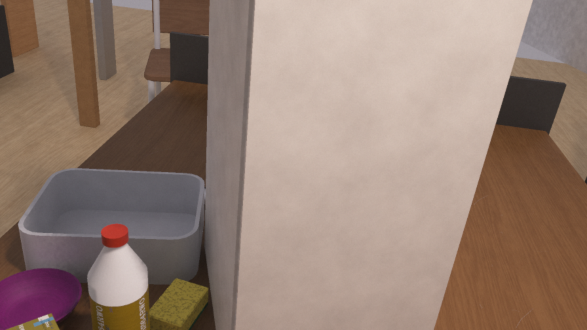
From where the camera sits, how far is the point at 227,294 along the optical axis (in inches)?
23.92

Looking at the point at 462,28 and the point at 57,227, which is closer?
the point at 462,28

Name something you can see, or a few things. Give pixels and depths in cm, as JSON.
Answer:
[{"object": "bowl", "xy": [37, 296], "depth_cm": 77.7}, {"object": "bottle", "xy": [118, 285], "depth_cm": 60.4}, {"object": "bin", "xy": [116, 203], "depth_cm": 98.9}, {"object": "sponge", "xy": [179, 306], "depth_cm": 74.6}]

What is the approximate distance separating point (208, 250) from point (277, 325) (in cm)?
30.3

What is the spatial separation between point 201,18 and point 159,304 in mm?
1964

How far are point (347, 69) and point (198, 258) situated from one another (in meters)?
0.513

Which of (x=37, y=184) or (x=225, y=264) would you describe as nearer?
(x=225, y=264)

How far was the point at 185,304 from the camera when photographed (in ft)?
2.466

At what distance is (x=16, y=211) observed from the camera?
200.0 cm

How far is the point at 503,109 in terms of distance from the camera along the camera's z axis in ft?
5.215

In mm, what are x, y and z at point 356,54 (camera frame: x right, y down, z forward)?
(55, -96, 453)

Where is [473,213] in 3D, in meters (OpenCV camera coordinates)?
(0.390, 0.105, 1.122)

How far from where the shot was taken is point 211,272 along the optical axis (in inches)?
31.91

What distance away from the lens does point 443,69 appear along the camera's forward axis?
1.573 feet

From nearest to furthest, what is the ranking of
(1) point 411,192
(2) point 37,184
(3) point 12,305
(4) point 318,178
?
(4) point 318,178 < (1) point 411,192 < (3) point 12,305 < (2) point 37,184

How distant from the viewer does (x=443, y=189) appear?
1.798 ft

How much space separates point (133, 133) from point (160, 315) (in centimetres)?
68.3

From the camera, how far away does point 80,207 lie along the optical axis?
987 mm
